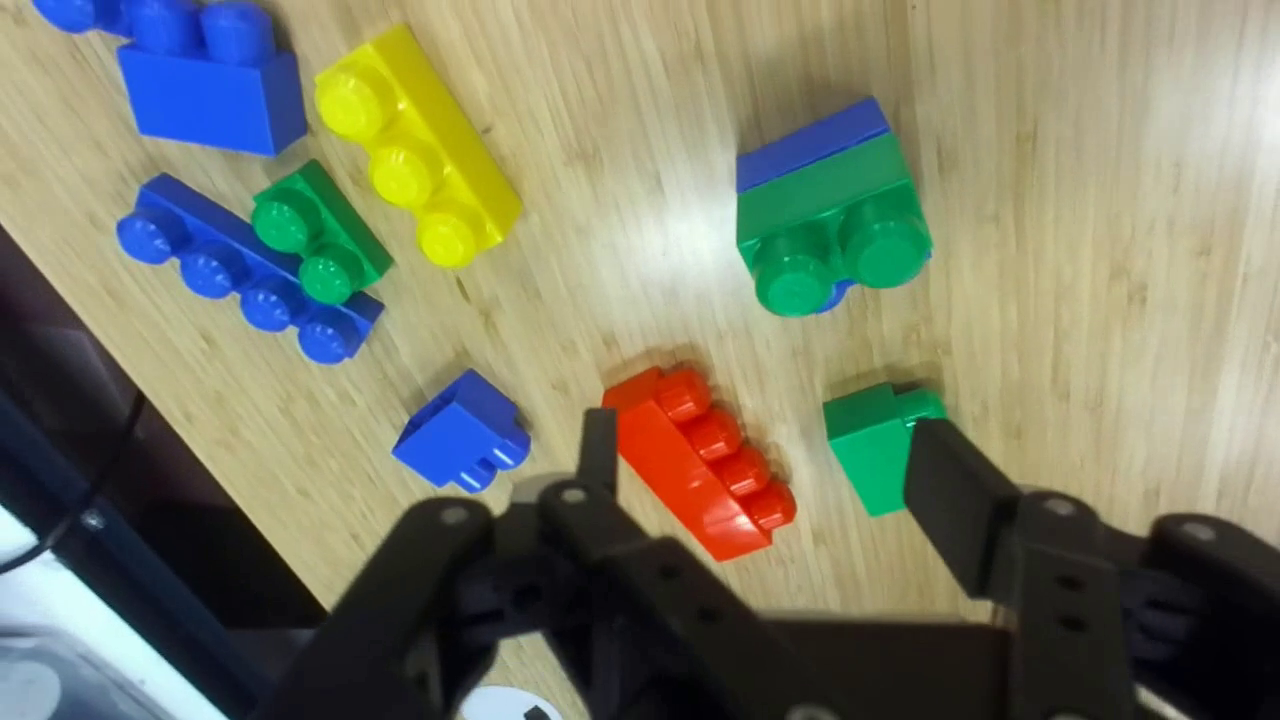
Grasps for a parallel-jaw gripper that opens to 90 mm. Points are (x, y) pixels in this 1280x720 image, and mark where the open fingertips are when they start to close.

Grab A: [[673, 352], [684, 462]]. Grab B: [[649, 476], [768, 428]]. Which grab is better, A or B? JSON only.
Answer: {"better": "B", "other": "finger_hits_object"}

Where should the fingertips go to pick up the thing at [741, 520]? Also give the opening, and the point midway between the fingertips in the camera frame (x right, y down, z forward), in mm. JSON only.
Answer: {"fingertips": [[616, 426], [747, 393]], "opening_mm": 82, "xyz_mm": [23, 27, 423]}

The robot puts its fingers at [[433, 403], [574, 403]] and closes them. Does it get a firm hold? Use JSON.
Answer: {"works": false, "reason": "finger_hits_object"}

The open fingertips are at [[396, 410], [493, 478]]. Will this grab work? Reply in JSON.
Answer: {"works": true}

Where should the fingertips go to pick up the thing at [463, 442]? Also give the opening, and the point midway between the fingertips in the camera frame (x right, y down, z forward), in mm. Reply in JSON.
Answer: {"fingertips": [[401, 405], [543, 443]], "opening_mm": 90, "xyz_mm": [-103, 38, 453]}

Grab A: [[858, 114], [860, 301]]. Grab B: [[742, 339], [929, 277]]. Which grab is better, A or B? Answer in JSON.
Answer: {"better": "A", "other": "misses"}

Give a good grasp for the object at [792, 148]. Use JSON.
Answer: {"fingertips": [[734, 265], [934, 182]]}

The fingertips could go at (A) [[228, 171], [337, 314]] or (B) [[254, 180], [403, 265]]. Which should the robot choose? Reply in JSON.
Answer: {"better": "B", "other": "slips"}

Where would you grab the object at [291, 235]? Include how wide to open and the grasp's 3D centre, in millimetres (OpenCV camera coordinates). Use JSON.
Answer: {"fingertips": [[272, 148], [383, 295]], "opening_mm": 89, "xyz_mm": [-159, -71, 379]}

